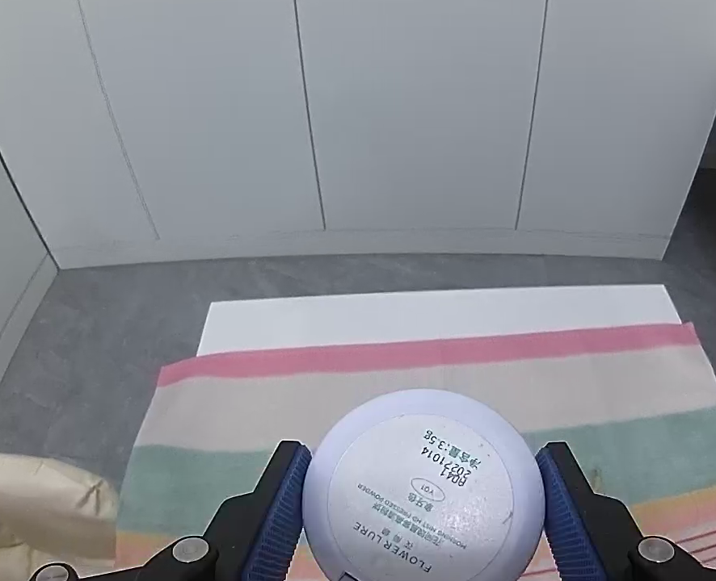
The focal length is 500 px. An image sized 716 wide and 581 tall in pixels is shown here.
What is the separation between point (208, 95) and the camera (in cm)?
99.4

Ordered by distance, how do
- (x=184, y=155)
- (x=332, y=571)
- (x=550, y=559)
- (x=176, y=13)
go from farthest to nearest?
(x=184, y=155) → (x=176, y=13) → (x=550, y=559) → (x=332, y=571)

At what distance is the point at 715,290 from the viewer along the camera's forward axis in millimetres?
1103

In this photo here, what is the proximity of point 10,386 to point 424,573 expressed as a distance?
1.42 m

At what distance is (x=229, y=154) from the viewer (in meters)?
1.10

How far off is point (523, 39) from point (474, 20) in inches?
4.04

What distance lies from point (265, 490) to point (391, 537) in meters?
0.03

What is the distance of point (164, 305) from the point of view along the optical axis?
4.082 ft

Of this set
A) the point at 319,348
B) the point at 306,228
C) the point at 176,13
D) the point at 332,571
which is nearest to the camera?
the point at 332,571

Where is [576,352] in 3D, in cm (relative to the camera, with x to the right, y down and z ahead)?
(22.5, 6.2, 47.6)

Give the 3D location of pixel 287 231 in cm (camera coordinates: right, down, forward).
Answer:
(-18.2, -15.2, 125.8)

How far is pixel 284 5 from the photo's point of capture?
84.3 centimetres

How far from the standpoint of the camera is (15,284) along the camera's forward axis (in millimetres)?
1206

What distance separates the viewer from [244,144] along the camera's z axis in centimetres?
108.1

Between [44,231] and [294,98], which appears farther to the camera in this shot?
[44,231]

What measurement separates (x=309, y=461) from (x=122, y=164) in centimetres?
122.8

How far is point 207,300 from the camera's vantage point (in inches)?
48.75

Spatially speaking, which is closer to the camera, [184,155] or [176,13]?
[176,13]

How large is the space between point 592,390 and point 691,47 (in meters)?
0.84

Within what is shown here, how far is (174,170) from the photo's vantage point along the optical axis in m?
1.14

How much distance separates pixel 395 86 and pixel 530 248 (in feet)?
1.84

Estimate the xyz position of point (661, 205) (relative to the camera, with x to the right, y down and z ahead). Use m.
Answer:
(0.757, -0.231, 1.077)
